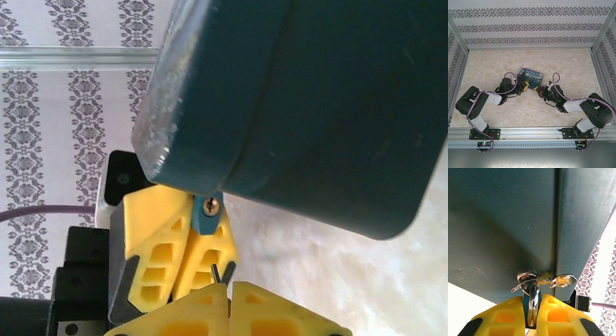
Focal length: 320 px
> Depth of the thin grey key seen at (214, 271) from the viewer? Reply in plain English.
14.9 cm from the camera.
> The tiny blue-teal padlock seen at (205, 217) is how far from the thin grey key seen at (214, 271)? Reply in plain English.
About 3.1 cm.
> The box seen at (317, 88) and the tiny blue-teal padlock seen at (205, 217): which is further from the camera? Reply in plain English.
Looks like the tiny blue-teal padlock.
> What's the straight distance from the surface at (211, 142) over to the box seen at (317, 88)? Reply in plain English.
Roughly 2.7 cm.
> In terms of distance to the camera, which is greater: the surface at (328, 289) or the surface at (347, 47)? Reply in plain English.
It would be the surface at (328, 289).
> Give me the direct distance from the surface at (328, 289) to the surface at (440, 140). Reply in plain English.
It comes to 16.1 cm.
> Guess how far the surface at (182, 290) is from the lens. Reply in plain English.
14.8 cm.
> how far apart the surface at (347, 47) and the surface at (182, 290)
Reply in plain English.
My estimate is 12.4 cm.
